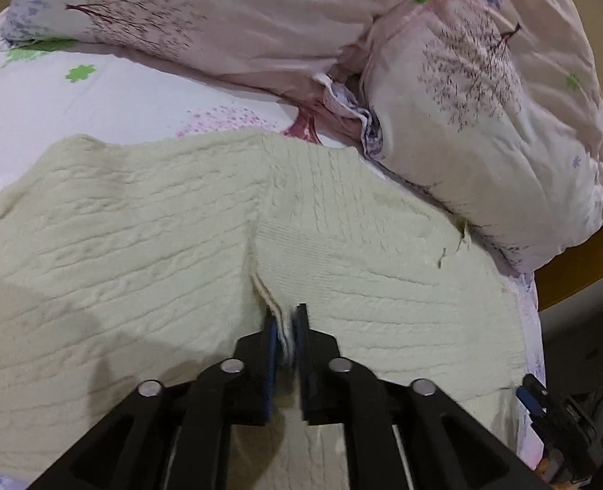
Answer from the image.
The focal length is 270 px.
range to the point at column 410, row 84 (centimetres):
19.1
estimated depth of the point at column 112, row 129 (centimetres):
12.1
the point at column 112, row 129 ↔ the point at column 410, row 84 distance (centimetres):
22.9
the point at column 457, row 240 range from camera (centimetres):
27.9
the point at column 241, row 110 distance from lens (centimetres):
19.0
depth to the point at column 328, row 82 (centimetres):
19.7
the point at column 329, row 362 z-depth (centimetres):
8.1
